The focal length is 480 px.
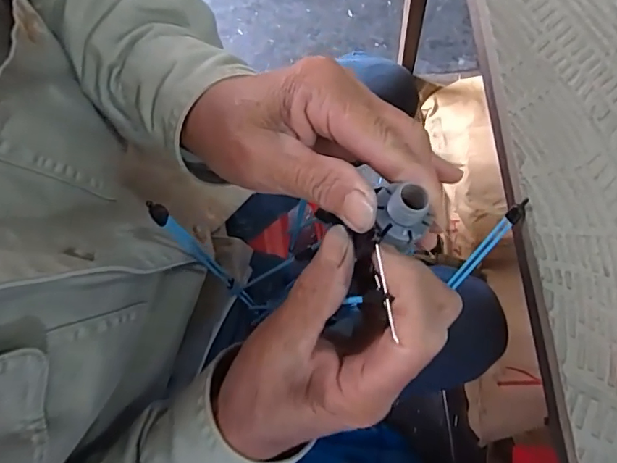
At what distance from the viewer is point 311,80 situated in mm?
194

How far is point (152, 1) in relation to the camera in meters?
0.258

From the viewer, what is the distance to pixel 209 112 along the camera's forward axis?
0.217 metres

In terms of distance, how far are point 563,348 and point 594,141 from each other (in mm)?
123

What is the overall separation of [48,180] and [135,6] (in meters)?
0.097

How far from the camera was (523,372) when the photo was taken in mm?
787

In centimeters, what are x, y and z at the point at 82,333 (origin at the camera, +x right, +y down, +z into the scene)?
(-10.2, 4.5, 25.0)

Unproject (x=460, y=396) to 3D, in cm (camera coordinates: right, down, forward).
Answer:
(26.3, 27.9, 83.2)

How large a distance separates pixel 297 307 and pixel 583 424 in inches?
6.81

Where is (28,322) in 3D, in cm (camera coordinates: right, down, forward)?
(-11.4, 3.6, 22.8)

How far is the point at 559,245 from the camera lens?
10.35 inches

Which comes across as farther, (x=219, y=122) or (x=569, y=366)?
(x=569, y=366)

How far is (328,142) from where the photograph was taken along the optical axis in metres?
0.206

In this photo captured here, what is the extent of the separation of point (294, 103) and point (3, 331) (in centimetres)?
14.6

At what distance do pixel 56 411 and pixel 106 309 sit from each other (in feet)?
0.156

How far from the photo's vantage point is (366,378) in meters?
0.189

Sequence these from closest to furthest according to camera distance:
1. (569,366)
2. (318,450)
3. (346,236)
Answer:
(346,236), (569,366), (318,450)

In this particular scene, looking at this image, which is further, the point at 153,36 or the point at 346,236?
the point at 153,36

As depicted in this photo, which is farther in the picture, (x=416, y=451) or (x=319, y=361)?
(x=416, y=451)

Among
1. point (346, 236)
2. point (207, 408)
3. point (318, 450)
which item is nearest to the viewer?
point (346, 236)

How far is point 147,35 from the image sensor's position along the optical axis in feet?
0.832

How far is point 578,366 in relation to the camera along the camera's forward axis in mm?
255
